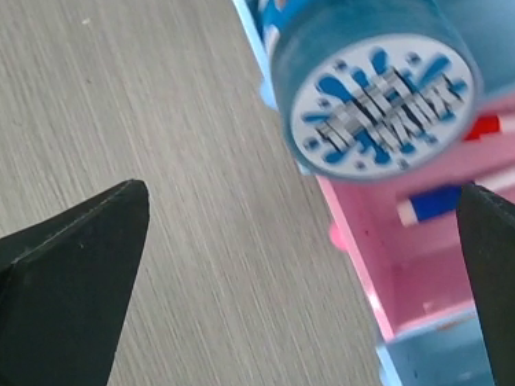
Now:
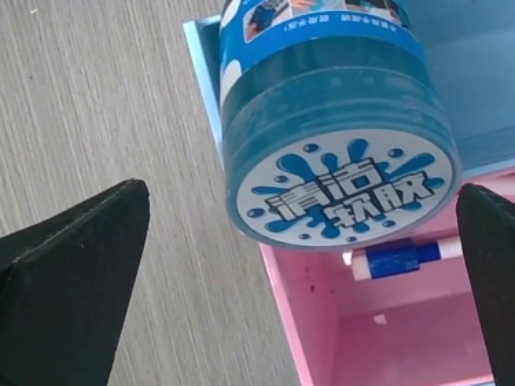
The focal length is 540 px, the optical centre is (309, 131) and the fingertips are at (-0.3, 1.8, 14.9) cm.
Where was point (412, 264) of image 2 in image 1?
[452, 205]
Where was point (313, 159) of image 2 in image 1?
[344, 77]
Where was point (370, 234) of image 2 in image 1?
[417, 155]
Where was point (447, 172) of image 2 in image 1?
[466, 74]
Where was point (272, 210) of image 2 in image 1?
[324, 139]
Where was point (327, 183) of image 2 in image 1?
[363, 101]
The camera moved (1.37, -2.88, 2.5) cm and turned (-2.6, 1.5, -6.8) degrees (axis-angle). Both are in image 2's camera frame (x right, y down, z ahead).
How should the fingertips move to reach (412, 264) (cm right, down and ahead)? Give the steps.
Match in image 1: (452, 205)
Lens distortion: small
Without the rotation = (452, 205) rotated by (2.6, -1.5, 6.8) degrees = (428, 195)
Shift in y = 195 - 264 = -69 px
Pixels from centre = 195 - 131 = 64 px
Depth = (focal length * move down - pixels from centre * move ahead) / shift = (540 * (-2.88) - 64 * 2.5) / (-69) = (-1555.2 - 160) / (-69) = -1715.2 / (-69) = 24.9 cm
Right of the camera = (x - centre x) * depth / focal length = (412 - 309) * 24.9 / 540 = 4.7 cm
Down from the camera = (y - centre y) * depth / focal length = (264 - 131) * 24.9 / 540 = 6.1 cm
From the fingertips = (right, down, depth) - fingertips = (4.7, 6.1, 24.9) - (-0.3, 1.8, 14.9) = (5.0, 4.3, 10.0) cm
Is that point where the fingertips would close? no
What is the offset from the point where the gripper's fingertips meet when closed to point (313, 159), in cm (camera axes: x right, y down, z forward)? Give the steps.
Match in image 1: (344, 77)
Lens distortion: small
Without the rotation = (344, 77) rotated by (2.6, -1.5, 6.8) degrees = (338, 56)
Shift in y = 56 - 159 = -103 px
Pixels from centre = 56 - 131 = -75 px
Depth = (focal length * move down - pixels from centre * move ahead) / shift = (540 * (-2.88) - (-75) * 2.5) / (-103) = (-1555.2 - (-187.5)) / (-103) = -1367.7 / (-103) = 13.3 cm
Right of the camera = (x - centre x) * depth / focal length = (313 - 309) * 13.3 / 540 = 0.1 cm
Down from the camera = (y - centre y) * depth / focal length = (159 - 131) * 13.3 / 540 = 0.7 cm
From the fingertips = (right, down, depth) - fingertips = (0.1, 0.7, 13.3) - (-0.3, 1.8, 14.9) = (0.4, -1.1, -1.6) cm
Is that point where the fingertips would close? no
